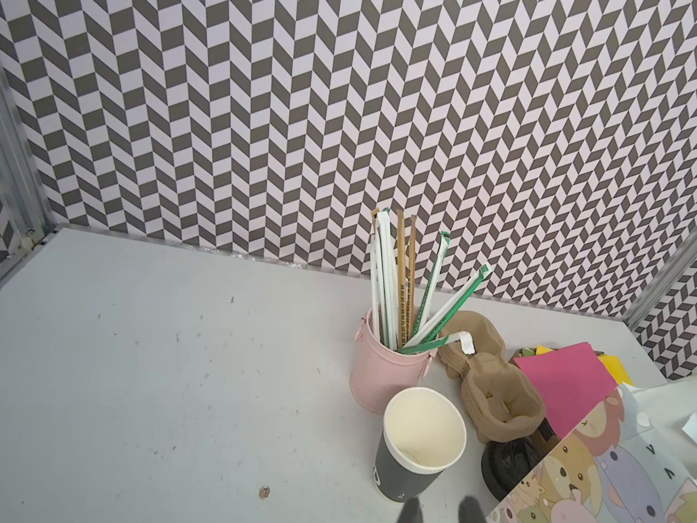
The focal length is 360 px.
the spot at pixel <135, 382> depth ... 18 inches
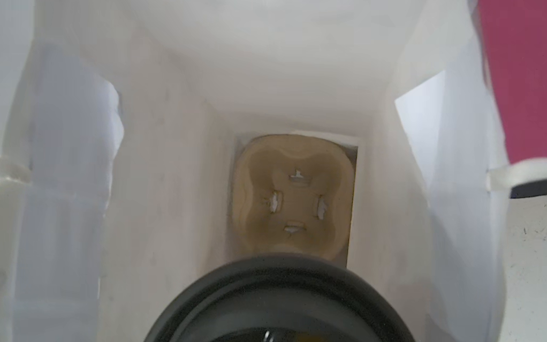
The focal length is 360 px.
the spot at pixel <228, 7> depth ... 5 inches
